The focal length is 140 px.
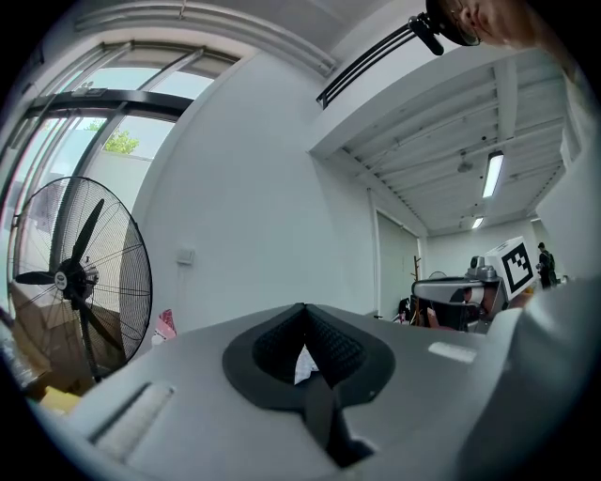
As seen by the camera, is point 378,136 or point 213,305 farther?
point 378,136

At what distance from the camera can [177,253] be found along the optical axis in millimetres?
599

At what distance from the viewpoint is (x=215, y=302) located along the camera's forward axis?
2.198ft

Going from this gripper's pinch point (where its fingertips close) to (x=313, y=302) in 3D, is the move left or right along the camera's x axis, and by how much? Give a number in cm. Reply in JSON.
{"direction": "right", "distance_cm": 6.8}

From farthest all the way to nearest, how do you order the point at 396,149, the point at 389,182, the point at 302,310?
the point at 389,182
the point at 396,149
the point at 302,310

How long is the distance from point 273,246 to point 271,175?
1.744 feet

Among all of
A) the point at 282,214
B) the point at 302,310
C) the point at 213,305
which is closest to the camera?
the point at 302,310

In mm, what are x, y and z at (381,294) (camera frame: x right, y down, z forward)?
(1283, 961, 2054)

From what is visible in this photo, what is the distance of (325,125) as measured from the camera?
44.01 inches

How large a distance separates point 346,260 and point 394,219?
2.178 m

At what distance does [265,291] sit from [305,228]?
0.549 m

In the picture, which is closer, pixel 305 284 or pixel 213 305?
pixel 213 305

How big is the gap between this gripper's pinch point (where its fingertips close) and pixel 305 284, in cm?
96.5

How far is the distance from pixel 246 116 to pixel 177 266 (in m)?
1.216

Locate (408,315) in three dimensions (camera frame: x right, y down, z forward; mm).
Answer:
(2236, 1682, 2360)

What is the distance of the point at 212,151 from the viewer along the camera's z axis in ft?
2.497

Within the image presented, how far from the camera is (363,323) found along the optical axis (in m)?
0.075

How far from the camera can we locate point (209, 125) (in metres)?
0.753

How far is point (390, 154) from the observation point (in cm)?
146.9

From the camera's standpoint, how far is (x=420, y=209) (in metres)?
2.766

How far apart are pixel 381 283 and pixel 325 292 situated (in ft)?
4.891

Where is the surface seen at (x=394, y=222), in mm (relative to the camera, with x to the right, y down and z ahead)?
(2028, -307, 2821)

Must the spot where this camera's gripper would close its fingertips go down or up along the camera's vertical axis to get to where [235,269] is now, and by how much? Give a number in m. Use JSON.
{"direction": "down", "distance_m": 0.140}

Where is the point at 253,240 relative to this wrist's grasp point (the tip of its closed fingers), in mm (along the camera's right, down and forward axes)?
(-322, -28, 745)

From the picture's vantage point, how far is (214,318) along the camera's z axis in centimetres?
64.8

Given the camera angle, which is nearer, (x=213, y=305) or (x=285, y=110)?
(x=213, y=305)

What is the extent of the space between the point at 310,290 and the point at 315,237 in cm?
42.8
